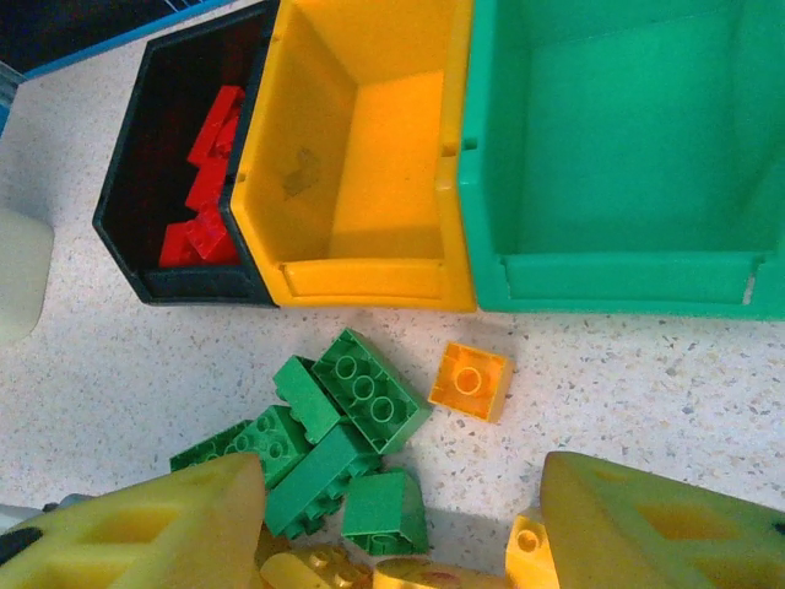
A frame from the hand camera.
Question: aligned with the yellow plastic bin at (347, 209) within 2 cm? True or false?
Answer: false

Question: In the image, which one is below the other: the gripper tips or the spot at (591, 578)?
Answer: the spot at (591, 578)

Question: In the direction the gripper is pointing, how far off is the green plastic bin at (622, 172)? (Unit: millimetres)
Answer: 178 mm

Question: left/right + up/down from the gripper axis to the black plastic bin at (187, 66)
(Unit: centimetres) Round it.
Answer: 15 cm left, then 7 cm up

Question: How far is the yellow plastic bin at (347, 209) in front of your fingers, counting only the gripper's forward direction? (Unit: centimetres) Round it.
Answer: 24 cm

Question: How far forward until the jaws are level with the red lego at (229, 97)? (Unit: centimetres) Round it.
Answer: 31 cm

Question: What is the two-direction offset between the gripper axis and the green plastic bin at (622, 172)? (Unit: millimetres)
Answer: 114 mm right, then 23 mm up

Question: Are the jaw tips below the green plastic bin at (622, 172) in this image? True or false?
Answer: true

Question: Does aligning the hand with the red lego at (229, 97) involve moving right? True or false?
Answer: false

